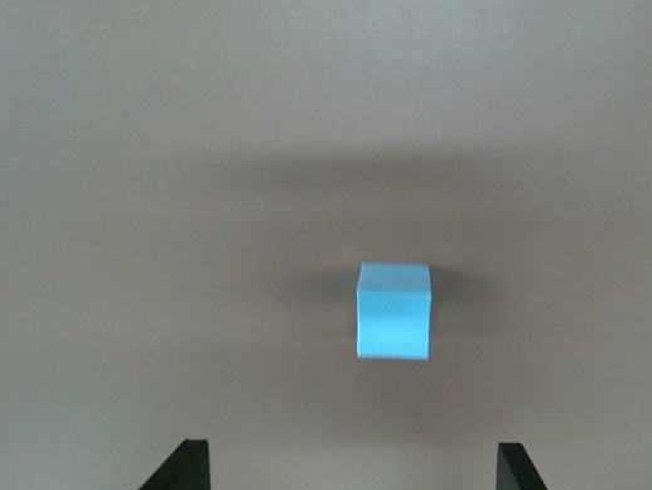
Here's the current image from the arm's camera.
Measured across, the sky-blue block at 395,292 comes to 5.7 centimeters.
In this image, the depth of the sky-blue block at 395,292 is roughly 38.6 centimeters.
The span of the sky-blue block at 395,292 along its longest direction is 8.3 centimeters.
